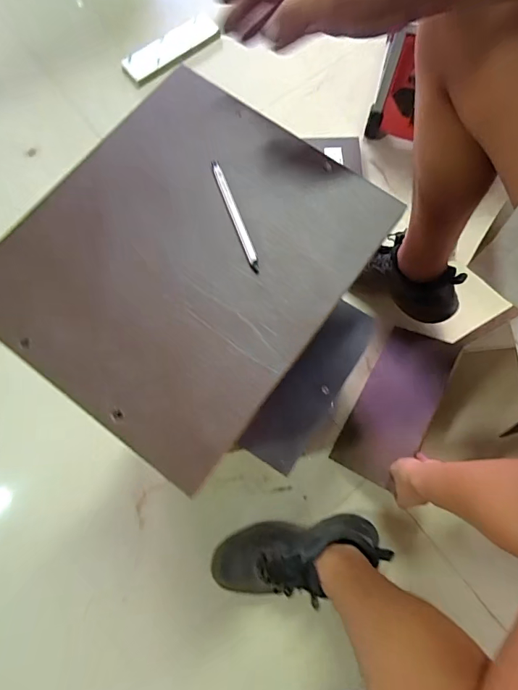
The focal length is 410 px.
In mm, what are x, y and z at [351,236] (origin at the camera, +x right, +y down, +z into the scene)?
(81, -95, 349)

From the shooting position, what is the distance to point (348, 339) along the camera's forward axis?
0.522 m

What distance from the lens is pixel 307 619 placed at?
720mm

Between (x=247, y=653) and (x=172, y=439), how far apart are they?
60.8cm

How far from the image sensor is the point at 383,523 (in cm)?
78.3

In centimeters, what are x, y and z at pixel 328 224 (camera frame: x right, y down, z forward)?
(6.2, -10.7, 35.3)

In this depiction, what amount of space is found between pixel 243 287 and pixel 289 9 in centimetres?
20.1

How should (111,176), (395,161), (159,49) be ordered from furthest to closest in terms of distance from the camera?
(159,49), (395,161), (111,176)

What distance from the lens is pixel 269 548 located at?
69.3 centimetres

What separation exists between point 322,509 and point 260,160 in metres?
0.632

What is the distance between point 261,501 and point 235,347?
0.540 meters

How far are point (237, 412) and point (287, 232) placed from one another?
0.158 meters

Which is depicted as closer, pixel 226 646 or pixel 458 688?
pixel 458 688

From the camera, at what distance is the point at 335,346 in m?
0.522

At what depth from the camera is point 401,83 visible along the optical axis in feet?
2.788

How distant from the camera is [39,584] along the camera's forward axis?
775mm

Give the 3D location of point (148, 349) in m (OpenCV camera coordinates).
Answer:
(-0.086, 0.002, 0.333)

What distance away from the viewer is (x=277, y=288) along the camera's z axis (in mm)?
341

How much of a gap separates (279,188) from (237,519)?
24.50 inches

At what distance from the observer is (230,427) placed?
313 mm

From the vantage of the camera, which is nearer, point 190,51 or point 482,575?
point 482,575

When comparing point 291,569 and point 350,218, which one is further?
point 291,569

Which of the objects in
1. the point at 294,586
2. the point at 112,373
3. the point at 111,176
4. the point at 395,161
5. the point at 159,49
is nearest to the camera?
the point at 112,373
